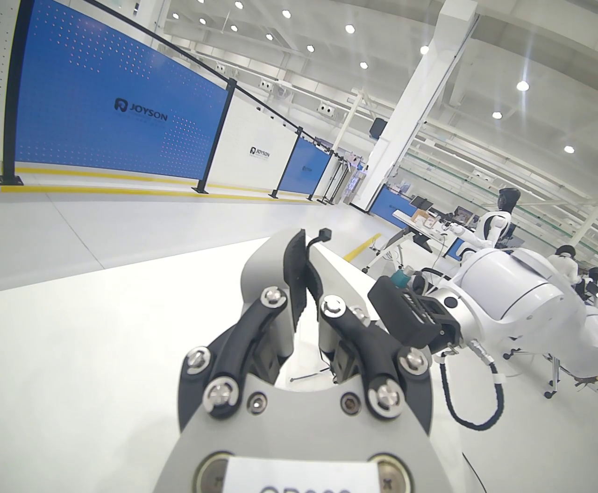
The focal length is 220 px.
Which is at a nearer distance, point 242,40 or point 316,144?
point 316,144

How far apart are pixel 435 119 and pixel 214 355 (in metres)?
6.559

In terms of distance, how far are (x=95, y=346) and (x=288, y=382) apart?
9.37 inches

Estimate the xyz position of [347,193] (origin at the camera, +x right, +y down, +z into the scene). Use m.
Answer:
(1.058, -1.280, 5.424)

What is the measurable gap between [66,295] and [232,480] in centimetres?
35.9

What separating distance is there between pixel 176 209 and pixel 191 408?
2.182 metres

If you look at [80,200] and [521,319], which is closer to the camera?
[521,319]

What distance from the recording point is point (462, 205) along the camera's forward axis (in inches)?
205.46

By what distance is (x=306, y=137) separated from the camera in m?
3.369

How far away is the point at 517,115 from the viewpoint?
400.4 centimetres

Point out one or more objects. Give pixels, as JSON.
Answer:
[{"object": "zip tie", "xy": [323, 233]}]

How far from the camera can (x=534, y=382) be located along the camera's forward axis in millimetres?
1910

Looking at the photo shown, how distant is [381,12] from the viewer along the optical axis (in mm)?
3560

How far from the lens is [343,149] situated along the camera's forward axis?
5654mm

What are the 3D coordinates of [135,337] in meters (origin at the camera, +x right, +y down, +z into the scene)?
(-0.207, 0.111, 0.265)

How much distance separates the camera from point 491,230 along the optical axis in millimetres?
2089

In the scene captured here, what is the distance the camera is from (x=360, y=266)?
8.782ft

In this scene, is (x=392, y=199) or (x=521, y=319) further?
(x=392, y=199)
